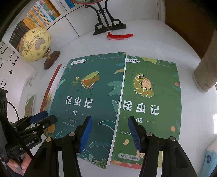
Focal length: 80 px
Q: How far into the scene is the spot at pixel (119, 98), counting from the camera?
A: Roughly 13.1 cm.
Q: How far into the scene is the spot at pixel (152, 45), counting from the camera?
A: Roughly 19.9 cm.
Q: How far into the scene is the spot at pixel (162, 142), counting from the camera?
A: Roughly 6.1 cm.
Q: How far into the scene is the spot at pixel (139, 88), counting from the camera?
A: Roughly 14.9 cm.
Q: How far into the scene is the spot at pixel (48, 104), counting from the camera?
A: Roughly 19.1 cm.
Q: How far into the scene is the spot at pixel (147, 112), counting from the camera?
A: Roughly 13.1 cm.
